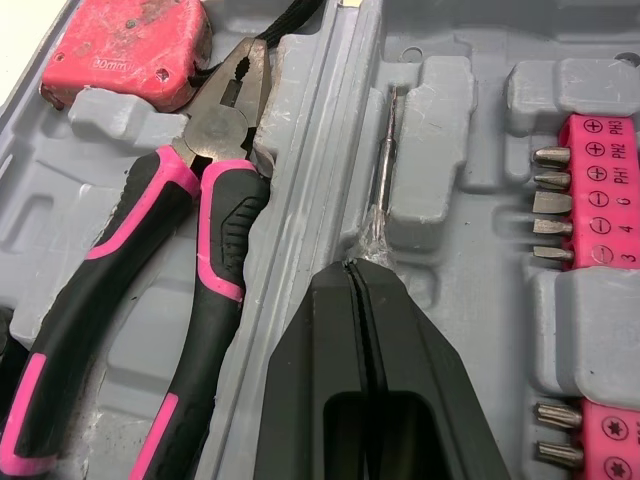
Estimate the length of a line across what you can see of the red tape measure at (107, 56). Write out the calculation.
Physical size ≈ 6.2 cm
Endpoints: (51, 56), (209, 56)
Size in the image = 209 − 51 = 158 px
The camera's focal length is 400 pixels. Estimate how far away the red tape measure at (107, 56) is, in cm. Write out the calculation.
Distance from the camera = focal length × physical size ÷ size in the image = 400 × 6.2 ÷ 158 = 15.7 cm
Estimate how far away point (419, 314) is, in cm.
7.4
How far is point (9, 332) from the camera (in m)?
0.118
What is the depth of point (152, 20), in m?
0.153
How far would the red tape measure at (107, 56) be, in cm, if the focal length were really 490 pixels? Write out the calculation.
Distance from the camera = focal length × physical size ÷ size in the image = 490 × 6.2 ÷ 158 = 19.2 cm
